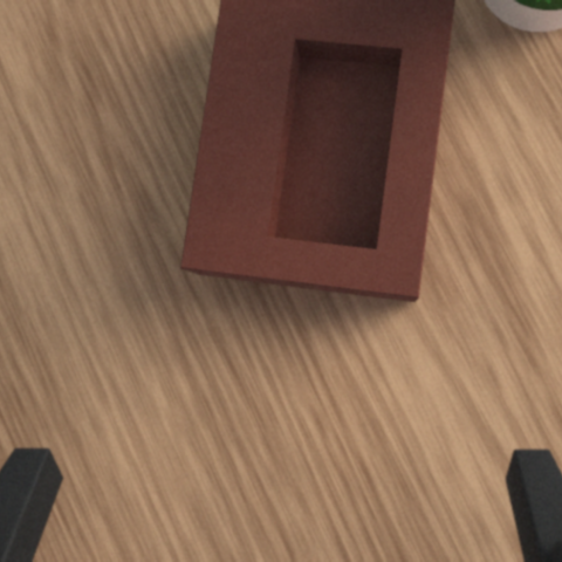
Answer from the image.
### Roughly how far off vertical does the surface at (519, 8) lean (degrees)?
1

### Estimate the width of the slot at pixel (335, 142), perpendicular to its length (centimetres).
3.5

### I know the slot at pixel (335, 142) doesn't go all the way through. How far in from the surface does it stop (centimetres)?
1.4

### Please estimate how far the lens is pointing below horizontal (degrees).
80

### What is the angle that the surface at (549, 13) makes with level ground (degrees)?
89

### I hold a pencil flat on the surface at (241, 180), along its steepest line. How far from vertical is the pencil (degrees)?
90

